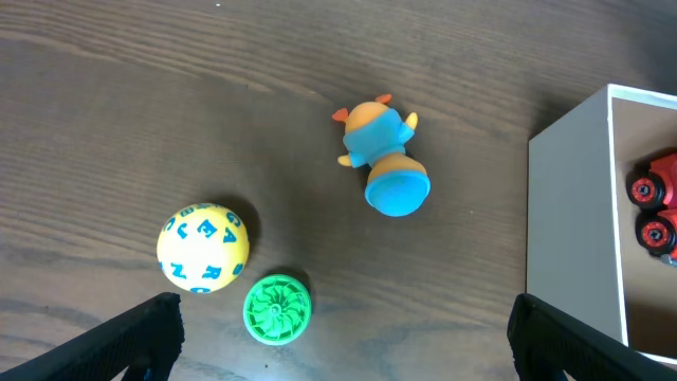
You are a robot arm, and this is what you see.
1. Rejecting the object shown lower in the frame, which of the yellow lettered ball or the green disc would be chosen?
the yellow lettered ball
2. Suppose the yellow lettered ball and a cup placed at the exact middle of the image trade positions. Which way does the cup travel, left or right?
left
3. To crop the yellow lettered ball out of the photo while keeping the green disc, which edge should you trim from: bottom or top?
top
